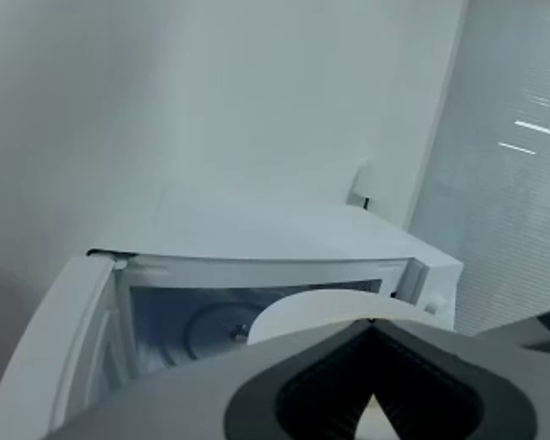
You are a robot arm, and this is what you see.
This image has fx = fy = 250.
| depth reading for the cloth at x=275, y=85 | Cloth not found. |
| depth reading for the point at x=286, y=153 | 960 millimetres. |
